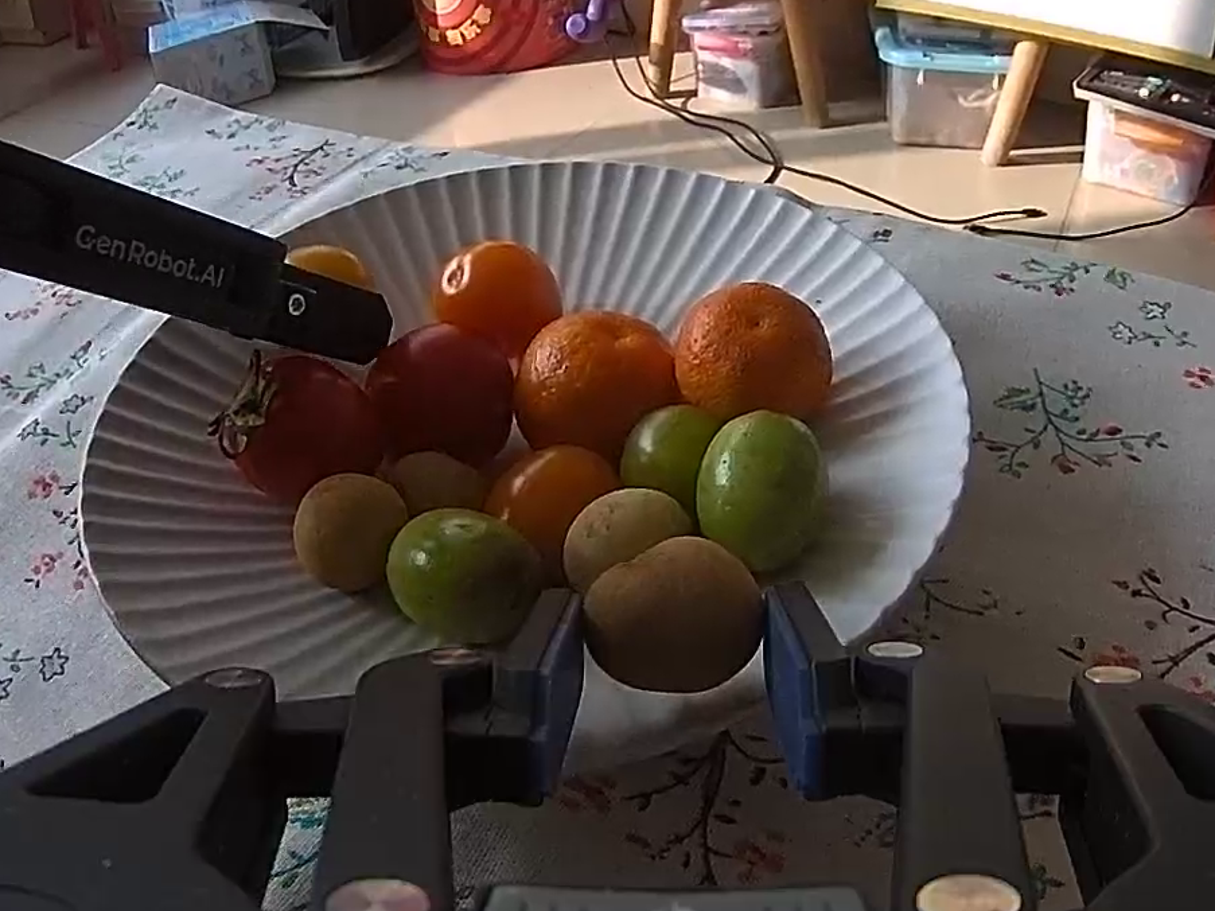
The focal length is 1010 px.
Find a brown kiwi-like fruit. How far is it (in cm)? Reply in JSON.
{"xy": [674, 615], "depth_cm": 13.0}
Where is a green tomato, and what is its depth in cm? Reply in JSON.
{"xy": [763, 475], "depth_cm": 18.9}
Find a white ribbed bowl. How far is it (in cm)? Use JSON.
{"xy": [203, 584], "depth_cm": 19.1}
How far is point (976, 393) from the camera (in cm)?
27.1
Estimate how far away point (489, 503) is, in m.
0.213
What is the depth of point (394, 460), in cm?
22.6
